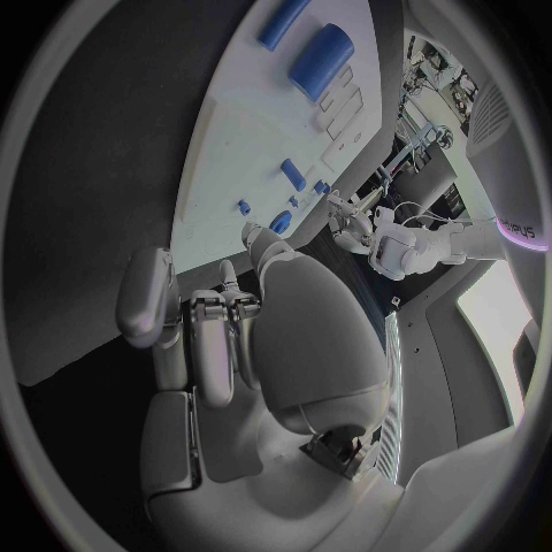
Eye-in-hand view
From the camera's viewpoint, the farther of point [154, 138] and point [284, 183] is point [284, 183].
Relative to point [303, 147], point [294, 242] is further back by 43.2 cm.
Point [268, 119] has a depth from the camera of 12.3 cm.
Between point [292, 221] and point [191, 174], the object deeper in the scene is point [292, 221].
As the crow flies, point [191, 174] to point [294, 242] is 53.9 cm.
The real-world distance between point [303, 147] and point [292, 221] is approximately 22.0 cm.
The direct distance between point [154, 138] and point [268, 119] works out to 10.5 cm.
